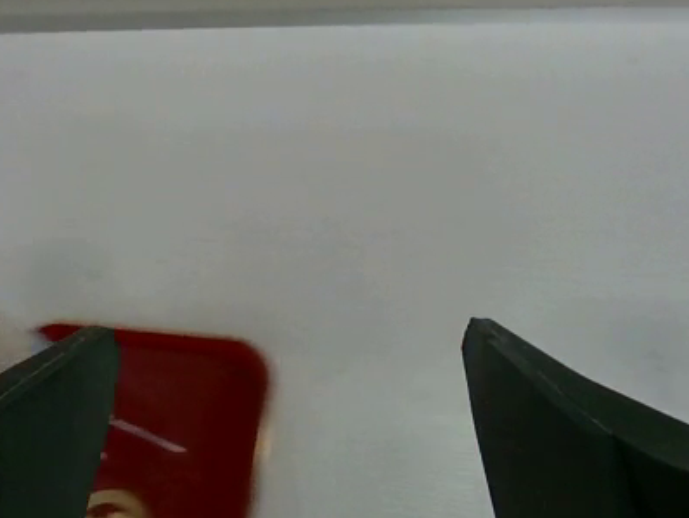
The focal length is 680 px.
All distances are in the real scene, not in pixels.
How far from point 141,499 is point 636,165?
0.355 meters

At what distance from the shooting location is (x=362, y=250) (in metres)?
0.425

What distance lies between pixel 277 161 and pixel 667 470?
408mm

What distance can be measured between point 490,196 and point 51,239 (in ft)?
0.964

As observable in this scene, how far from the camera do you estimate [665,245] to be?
40.4 centimetres

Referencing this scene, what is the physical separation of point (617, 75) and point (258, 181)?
249 mm

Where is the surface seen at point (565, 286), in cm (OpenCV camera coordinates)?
(12.7, 1.6, 40.0)

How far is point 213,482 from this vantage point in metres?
0.372

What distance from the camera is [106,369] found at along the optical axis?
0.140 m

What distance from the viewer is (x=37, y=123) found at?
501mm

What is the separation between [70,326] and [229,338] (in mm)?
104

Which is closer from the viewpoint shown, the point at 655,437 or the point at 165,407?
the point at 655,437

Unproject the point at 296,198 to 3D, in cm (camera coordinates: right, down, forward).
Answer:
(-3.2, -4.0, 44.6)

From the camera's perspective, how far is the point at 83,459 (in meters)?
0.125

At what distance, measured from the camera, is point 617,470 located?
7.5 cm

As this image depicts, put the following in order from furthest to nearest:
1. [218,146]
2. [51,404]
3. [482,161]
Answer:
[218,146], [482,161], [51,404]

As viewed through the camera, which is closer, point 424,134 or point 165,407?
point 165,407

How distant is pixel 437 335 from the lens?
0.396 metres

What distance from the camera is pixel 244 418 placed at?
1.263ft

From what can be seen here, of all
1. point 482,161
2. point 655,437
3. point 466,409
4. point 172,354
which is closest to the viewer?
point 655,437

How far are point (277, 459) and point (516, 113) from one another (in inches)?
10.55

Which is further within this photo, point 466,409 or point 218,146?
point 218,146

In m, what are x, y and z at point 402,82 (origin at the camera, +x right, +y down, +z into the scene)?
(0.040, -0.123, 0.476)
